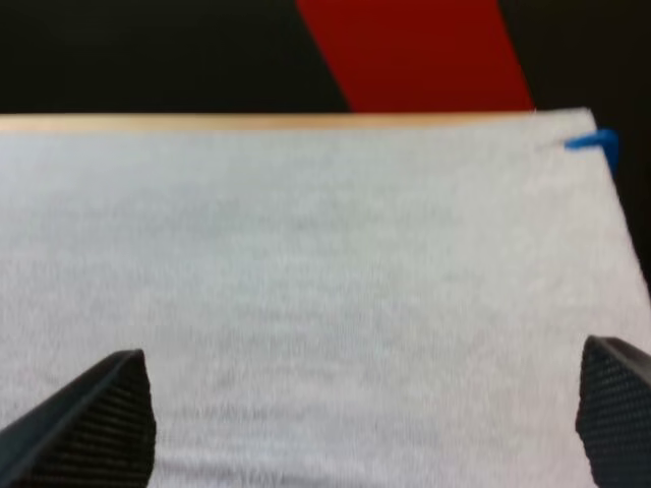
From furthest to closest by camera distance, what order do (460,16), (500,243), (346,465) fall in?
(460,16)
(500,243)
(346,465)

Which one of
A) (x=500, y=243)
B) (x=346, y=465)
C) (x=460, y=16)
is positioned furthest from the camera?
(x=460, y=16)

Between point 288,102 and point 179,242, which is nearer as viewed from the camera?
point 179,242

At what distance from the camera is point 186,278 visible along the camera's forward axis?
55.3 centimetres

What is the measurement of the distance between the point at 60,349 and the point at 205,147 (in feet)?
1.019

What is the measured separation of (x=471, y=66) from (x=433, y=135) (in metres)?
0.337

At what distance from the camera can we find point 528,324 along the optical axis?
18.69 inches

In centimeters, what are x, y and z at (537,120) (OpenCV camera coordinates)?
(23.1, -15.1, 70.5)

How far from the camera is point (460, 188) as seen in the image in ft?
2.031

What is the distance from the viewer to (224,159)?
0.704m

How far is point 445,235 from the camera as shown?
565 millimetres

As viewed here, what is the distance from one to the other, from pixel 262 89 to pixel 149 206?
496mm

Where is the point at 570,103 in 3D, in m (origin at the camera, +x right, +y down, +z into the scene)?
(0.374, -0.237, 0.985)

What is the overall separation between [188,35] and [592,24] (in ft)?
2.070

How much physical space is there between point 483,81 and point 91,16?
26.07 inches

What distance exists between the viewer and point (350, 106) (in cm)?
106.8

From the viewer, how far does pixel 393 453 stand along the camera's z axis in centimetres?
40.1

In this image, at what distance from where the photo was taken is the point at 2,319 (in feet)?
1.745

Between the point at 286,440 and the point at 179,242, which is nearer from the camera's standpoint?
the point at 286,440

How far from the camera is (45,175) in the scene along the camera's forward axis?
0.709 meters

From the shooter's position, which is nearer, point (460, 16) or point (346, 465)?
point (346, 465)

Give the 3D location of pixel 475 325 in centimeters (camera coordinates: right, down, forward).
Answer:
(11.0, 5.6, 47.9)

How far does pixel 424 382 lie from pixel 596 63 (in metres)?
0.703
